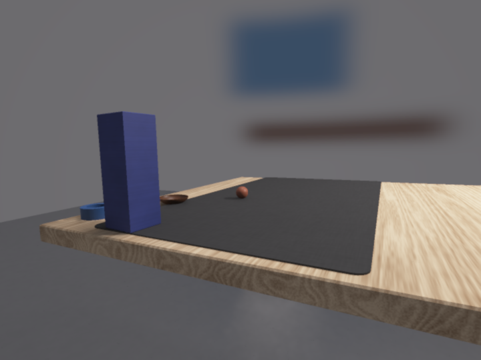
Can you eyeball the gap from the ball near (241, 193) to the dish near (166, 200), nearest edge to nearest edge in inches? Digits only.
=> 4
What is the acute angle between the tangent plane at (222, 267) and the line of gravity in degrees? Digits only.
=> 0
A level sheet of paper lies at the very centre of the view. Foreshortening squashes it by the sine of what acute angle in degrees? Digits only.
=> 7
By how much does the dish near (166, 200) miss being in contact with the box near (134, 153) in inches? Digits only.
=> 4
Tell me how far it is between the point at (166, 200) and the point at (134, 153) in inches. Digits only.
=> 8
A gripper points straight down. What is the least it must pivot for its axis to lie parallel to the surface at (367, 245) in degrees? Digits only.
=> 90
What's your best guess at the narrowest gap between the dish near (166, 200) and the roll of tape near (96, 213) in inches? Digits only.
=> 4
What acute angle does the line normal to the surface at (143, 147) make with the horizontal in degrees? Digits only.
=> 0
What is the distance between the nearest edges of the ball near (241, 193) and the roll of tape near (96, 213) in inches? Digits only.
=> 10
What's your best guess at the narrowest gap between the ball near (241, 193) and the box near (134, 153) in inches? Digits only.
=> 8
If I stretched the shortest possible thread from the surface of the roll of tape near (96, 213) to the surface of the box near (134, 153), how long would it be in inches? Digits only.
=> 2
